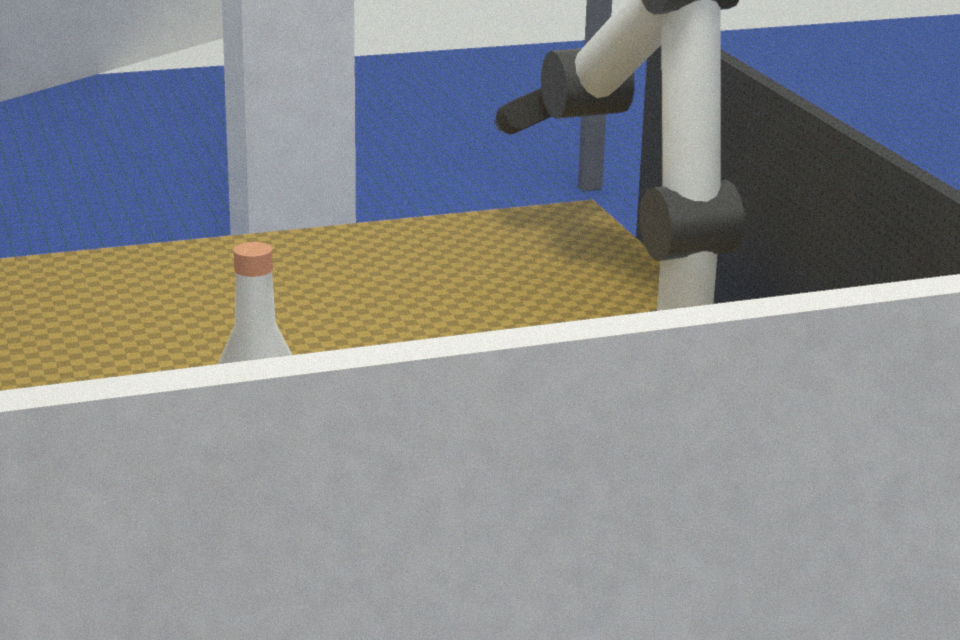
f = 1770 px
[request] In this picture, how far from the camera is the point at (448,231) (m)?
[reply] 2.24 m.
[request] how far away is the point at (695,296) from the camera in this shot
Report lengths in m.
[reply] 1.86 m.
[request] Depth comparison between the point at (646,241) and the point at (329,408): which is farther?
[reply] The point at (646,241).
